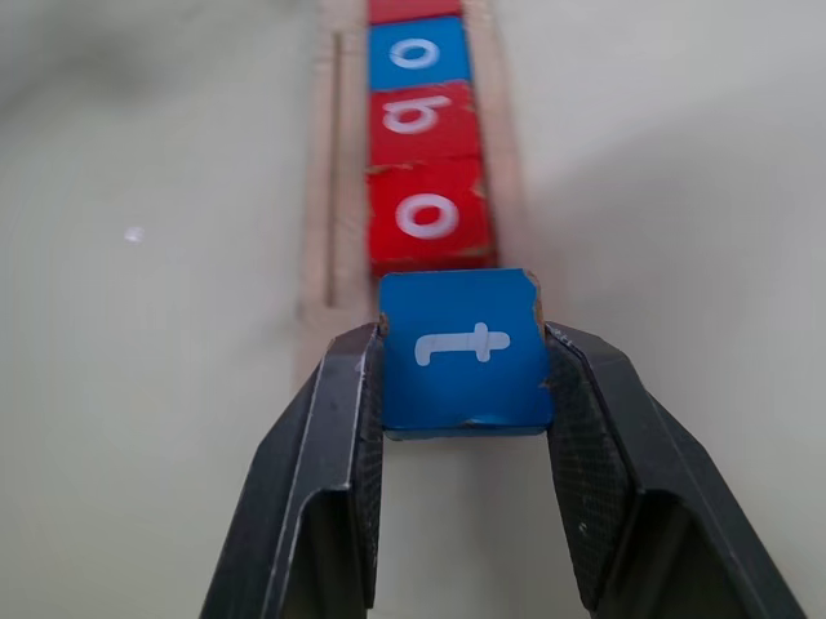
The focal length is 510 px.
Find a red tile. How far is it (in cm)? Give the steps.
Pixel: (429, 123)
Edge pixels: (371, 127), (476, 117)
Size in the image = √((476 − 371)² + (127 − 117)²) = 105 px
Actual size ≈ 2.9 cm
Distance from the camera = focal length × actual size ÷ size in the image = 510 × 2.9 ÷ 105 = 14.1 cm
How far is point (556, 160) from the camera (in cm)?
14.1
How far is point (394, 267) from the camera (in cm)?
12.3
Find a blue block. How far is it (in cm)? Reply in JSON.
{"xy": [466, 353], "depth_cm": 9.2}
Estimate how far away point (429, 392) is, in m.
0.089
